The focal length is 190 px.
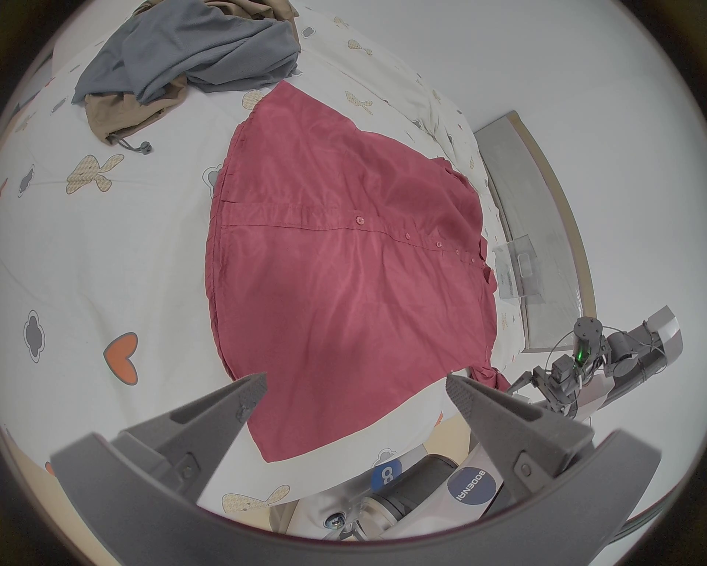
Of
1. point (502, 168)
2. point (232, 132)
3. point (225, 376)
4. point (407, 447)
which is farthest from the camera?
point (502, 168)

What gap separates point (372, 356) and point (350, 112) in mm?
456

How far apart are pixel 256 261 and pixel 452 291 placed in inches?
13.52

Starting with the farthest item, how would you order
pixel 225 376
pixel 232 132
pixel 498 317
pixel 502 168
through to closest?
pixel 502 168 > pixel 498 317 > pixel 232 132 > pixel 225 376

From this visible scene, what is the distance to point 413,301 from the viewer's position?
0.909ft

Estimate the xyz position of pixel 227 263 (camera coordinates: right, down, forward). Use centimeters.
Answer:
(-11.6, -1.9, 15.6)

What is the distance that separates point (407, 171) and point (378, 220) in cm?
10.5

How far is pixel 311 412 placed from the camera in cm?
15.9

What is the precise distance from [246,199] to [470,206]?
434mm

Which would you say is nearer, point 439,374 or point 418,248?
point 439,374

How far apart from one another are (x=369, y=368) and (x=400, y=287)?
0.119 metres

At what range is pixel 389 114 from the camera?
421 mm

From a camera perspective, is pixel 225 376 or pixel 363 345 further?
pixel 363 345

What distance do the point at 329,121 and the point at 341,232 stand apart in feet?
0.655

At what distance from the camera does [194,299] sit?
0.135 meters

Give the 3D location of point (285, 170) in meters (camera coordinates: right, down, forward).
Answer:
(-0.080, -0.134, 0.199)

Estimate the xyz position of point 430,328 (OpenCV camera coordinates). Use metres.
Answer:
(0.122, 0.071, 0.288)

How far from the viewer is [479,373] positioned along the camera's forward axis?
1.128ft

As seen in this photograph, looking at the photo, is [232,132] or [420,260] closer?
[232,132]

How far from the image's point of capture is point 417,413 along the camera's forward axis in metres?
0.257

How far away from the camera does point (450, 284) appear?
353 millimetres

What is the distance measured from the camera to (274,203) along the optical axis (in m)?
0.187

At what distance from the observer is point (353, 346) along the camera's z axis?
202mm
